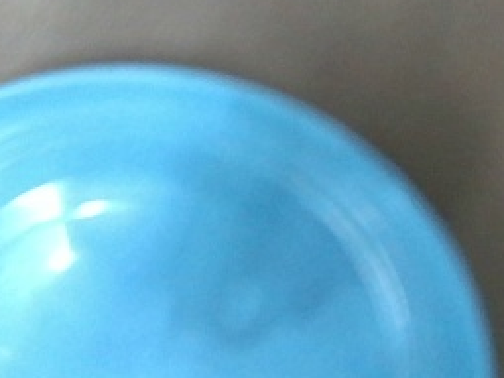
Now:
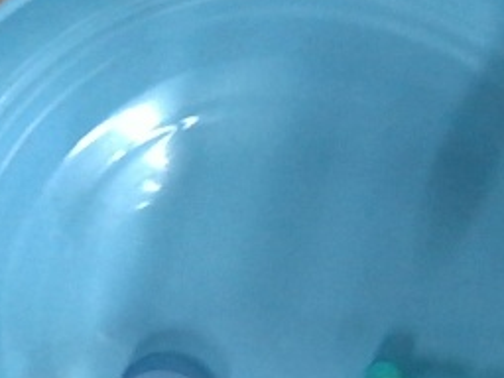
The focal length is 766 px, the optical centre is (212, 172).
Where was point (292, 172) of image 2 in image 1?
[153, 259]
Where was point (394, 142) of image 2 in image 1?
[236, 245]
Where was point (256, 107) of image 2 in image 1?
[130, 206]
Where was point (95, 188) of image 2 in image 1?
out of view
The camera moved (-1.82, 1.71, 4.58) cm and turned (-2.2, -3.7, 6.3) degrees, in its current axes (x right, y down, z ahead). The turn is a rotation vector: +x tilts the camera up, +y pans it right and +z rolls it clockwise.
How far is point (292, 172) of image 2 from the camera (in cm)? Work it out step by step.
Match in image 1: (153, 259)
Lens distortion: small
Without the rotation = (153, 259) rotated by (2.2, 3.7, -6.3) degrees = (211, 232)
Parallax in x = 211 - 292 = -81 px
Pixels from centre = 211 - 212 = -1 px
Depth = (focal length · move right - pixels from centre · move ahead) / parallax = (766 · (-1.82) - (-1) · 4.58) / (-81) = (-1394.12 - (-4.58)) / (-81) = -1389.54 / (-81) = 17.2 cm
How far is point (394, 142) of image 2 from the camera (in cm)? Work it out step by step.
Match in image 1: (236, 245)
Lens distortion: small
Without the rotation = (236, 245) rotated by (2.2, 3.7, -6.3) degrees = (292, 210)
Parallax in x = 292 - 394 = -102 px
Pixels from centre = 292 - 212 = 80 px
Depth = (focal length · move right - pixels from centre · move ahead) / parallax = (766 · (-1.82) - 80 · 4.58) / (-102) = (-1394.12 - 366.4) / (-102) = -1760.52 / (-102) = 17.3 cm
